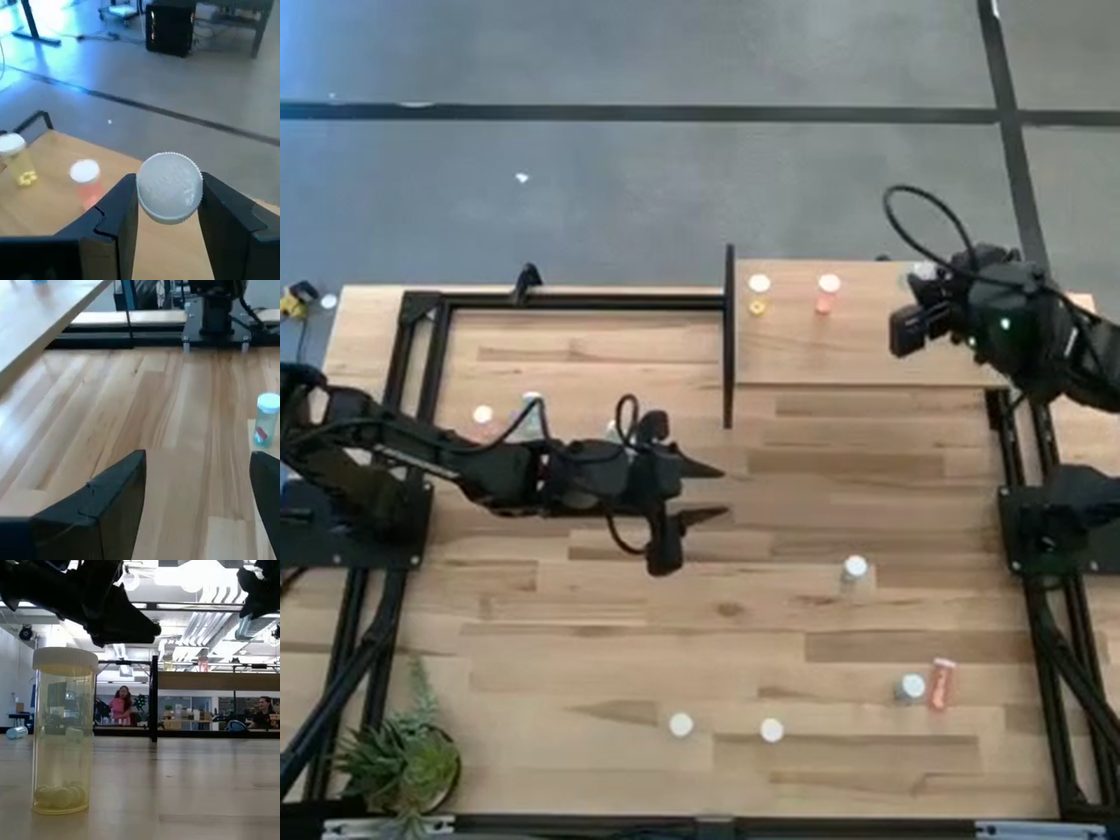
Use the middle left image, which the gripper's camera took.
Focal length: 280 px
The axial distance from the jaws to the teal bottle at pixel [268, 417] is 18.1 centimetres.
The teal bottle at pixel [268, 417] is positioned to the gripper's right.
